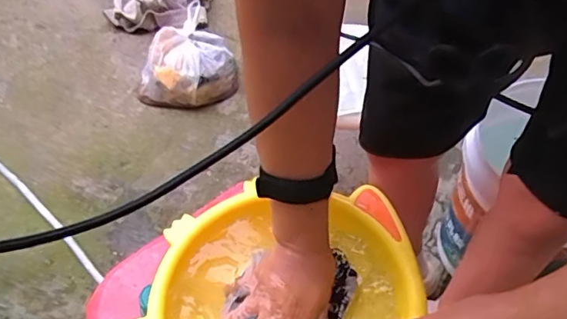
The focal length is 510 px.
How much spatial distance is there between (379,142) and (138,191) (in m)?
0.822

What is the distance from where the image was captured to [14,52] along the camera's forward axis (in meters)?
1.525

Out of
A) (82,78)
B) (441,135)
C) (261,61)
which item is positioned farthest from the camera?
(82,78)

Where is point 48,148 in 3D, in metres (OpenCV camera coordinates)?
(-0.599, -0.023, 1.321)

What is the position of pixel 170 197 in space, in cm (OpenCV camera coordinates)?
(-28.1, 9.7, 127.1)

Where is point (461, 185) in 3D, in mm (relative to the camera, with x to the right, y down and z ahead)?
(324, 50, 933)

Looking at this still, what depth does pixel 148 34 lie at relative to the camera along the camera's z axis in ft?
5.342

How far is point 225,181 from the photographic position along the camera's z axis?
1307mm

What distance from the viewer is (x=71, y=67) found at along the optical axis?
4.910 feet

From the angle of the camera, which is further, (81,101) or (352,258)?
(81,101)

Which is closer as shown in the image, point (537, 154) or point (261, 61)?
point (261, 61)

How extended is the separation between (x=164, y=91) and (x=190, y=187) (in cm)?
27.6

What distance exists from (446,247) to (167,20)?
3.233ft

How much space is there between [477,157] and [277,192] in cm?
51.0

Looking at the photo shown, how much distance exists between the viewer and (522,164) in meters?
0.590

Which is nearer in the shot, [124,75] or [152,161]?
[152,161]

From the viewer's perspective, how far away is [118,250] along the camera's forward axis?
1.170m

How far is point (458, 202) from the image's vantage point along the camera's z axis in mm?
981

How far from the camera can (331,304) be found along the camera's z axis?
508 mm

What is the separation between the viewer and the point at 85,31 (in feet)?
5.265

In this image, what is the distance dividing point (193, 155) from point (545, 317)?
43.71 inches

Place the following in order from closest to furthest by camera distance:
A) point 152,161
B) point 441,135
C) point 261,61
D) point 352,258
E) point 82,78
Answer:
point 261,61, point 352,258, point 441,135, point 152,161, point 82,78

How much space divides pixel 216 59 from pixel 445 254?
2.451ft
